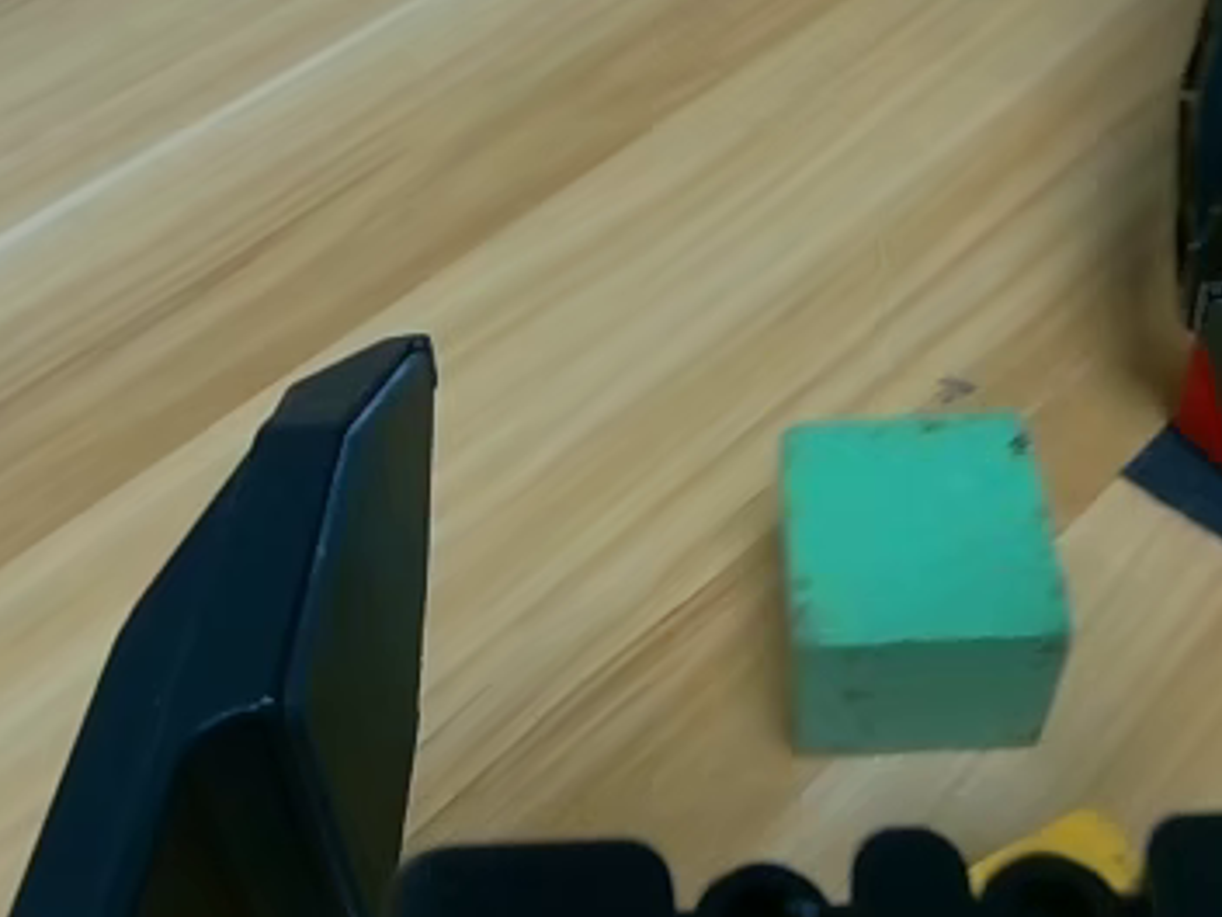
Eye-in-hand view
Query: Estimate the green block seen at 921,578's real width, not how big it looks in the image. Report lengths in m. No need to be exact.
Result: 0.04
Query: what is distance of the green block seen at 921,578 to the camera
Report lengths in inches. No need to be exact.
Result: 8
